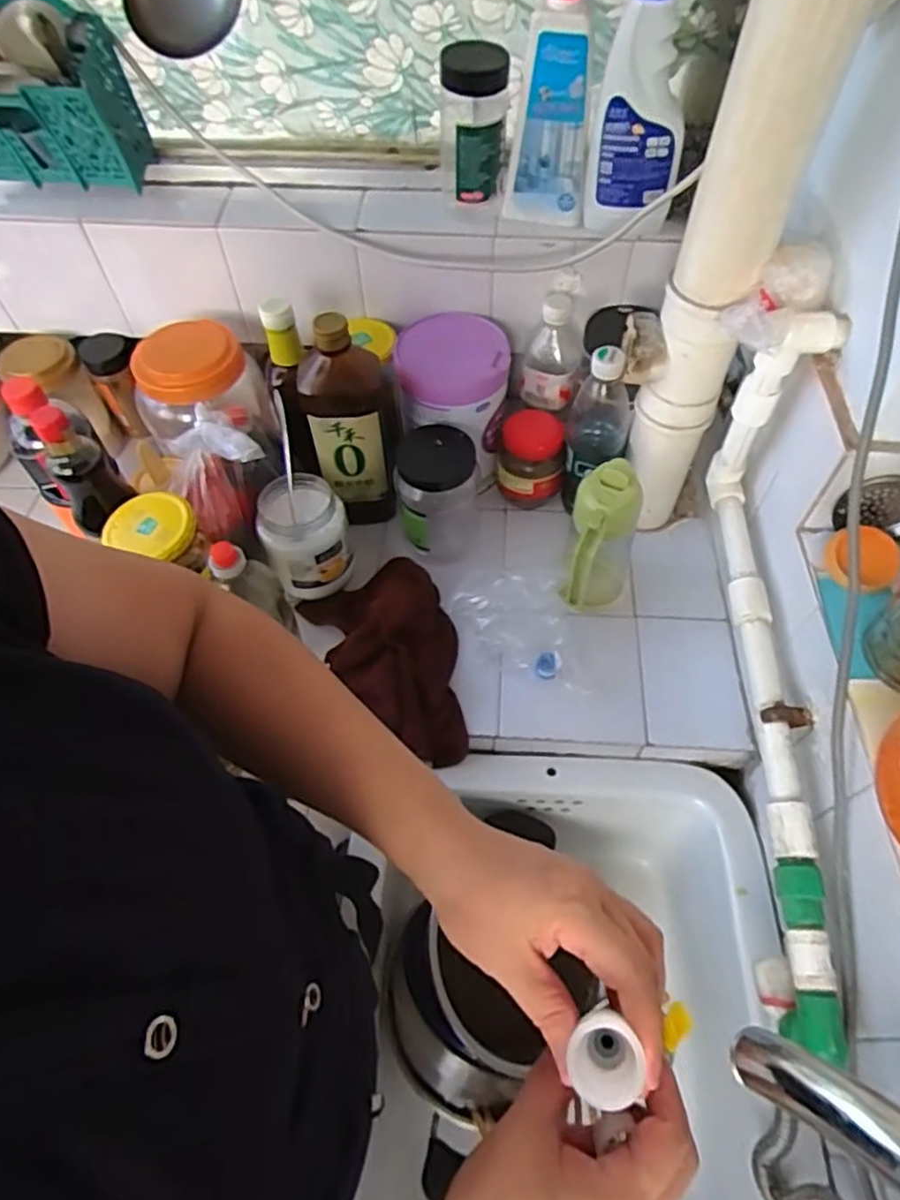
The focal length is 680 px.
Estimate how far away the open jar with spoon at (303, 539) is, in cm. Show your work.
Edge pixels: (297, 475), (297, 604)
Real size across the view: about 14.2 cm
Apparent size = 604 - 475 = 129 px
Distance from the camera = focal length * real size / apparent size = 680 * 14.2 / 129 = 74.9 cm
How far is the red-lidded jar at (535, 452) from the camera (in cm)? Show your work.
Edge pixels: (529, 407), (529, 508)
Real size across the view: about 12.2 cm
Apparent size = 508 - 407 = 101 px
Distance from the camera = focal length * real size / apparent size = 680 * 12.2 / 101 = 82.1 cm
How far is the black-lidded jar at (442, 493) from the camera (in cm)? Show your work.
Edge pixels: (436, 424), (436, 563)
Real size across the view: about 16.3 cm
Apparent size = 563 - 424 = 139 px
Distance from the camera = focal length * real size / apparent size = 680 * 16.3 / 139 = 79.7 cm
